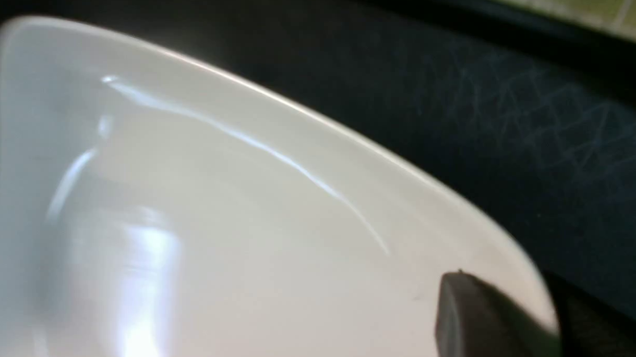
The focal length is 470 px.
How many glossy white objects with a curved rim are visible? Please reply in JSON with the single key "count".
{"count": 1}
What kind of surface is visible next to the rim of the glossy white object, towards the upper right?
A dark, faintly textured surface is visible next to the rim.
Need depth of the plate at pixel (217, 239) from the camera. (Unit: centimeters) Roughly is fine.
18 centimeters.
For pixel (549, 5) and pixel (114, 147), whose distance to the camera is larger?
Pixel (114, 147).
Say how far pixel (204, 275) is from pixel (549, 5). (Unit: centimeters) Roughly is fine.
15 centimeters.
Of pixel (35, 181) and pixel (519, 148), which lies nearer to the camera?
Pixel (519, 148).
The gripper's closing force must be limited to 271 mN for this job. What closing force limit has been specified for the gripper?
The limit is 271 mN.
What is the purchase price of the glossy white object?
The price of the glossy white object cannot be determined from the photo.
